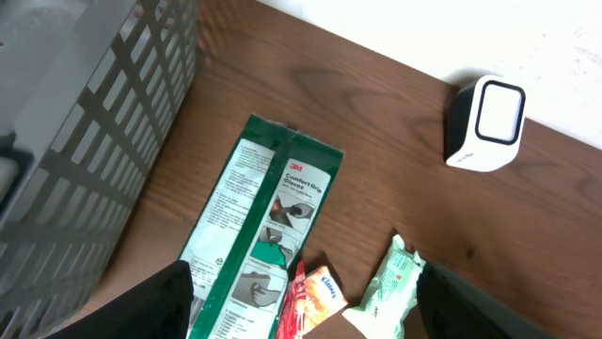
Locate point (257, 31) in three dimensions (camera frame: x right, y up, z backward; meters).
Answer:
(-0.071, 0.212, -0.469)

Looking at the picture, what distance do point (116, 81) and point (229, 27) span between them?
0.322 meters

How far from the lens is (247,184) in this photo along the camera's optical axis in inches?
15.31

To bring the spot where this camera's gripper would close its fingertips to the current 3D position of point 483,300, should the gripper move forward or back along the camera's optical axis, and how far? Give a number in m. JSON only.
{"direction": "back", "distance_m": 0.027}

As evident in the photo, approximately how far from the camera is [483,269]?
0.444 meters

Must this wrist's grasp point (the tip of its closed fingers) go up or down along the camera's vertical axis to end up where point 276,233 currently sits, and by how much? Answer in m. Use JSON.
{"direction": "down", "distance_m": 0.041}

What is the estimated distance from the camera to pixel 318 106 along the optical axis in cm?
45.6

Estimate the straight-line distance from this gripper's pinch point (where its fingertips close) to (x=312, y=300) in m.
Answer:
0.283

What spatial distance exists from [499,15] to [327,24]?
0.779 feet

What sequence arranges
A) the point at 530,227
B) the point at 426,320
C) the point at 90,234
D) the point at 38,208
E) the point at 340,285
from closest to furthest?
1. the point at 426,320
2. the point at 38,208
3. the point at 90,234
4. the point at 340,285
5. the point at 530,227

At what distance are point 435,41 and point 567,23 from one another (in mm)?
152

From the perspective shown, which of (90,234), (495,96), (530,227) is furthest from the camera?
(530,227)

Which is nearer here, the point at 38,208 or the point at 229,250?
the point at 38,208

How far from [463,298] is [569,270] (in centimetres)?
57.1

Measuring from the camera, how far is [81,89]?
13.1 centimetres

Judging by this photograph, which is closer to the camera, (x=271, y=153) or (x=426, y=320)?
(x=426, y=320)

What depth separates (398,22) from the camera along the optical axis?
1.457 feet

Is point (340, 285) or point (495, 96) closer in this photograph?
point (340, 285)

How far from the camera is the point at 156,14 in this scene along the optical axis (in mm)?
217

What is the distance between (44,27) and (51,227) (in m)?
0.335

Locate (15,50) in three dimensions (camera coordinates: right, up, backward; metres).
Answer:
(-0.339, 0.140, -0.357)

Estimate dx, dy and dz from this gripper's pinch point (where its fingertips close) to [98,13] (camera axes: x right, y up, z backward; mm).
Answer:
(-93, 105, -43)

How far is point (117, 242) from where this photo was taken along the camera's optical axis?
346 millimetres

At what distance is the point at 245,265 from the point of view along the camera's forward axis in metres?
0.351

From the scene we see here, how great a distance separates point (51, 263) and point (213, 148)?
237mm

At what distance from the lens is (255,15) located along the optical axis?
475 mm

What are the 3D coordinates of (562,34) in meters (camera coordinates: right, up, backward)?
(0.332, 0.174, -0.389)
